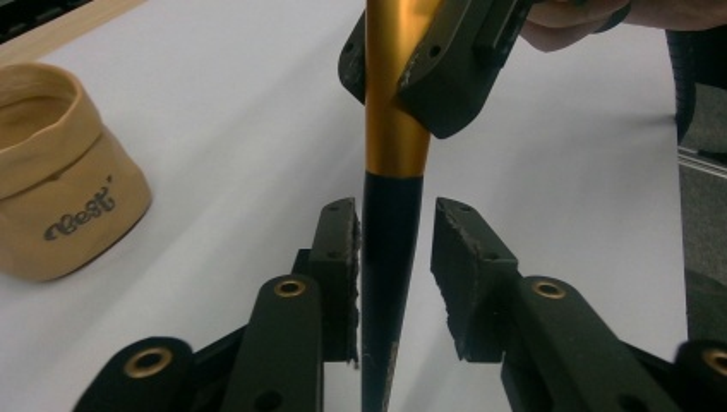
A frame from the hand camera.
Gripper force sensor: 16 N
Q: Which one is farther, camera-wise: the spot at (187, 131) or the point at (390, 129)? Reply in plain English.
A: I think the spot at (187, 131).
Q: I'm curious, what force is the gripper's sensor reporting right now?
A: 16 N
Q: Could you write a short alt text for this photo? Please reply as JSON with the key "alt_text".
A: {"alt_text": "Black robot grippers around a slender gold and dark object above a white surface, with a tan pouch to the left."}
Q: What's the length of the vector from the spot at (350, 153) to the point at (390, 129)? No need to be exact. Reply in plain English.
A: About 7 in apart.
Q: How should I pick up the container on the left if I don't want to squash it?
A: Hold it gently around the sides with a light grip, so its soft-looking walls don't cave in.
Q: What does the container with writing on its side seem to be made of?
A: It seems to be made of a soft, flexible material such as fabric or washable paper.
